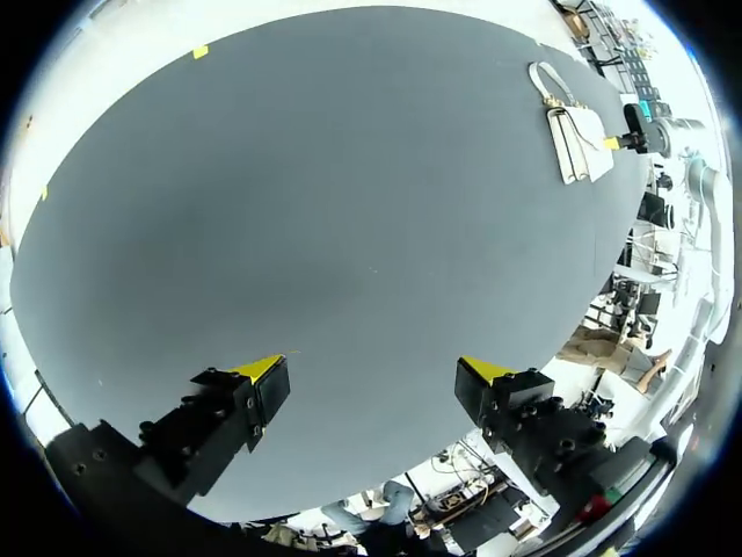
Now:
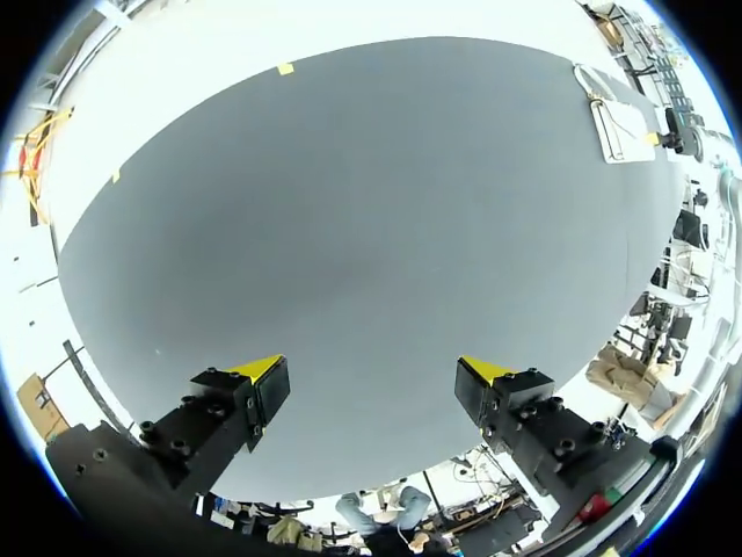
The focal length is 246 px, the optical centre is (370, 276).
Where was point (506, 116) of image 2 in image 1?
[453, 88]
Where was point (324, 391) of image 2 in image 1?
hidden
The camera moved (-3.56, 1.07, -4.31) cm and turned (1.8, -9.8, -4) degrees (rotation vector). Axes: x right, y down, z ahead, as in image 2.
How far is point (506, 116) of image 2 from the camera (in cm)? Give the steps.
Same point in image 1: (453, 88)
Lens distortion: too large to triangulate
Depth: about 24.3 cm
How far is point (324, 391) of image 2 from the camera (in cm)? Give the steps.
Same point in image 1: hidden, so can't triangulate
Depth: about 29.1 cm
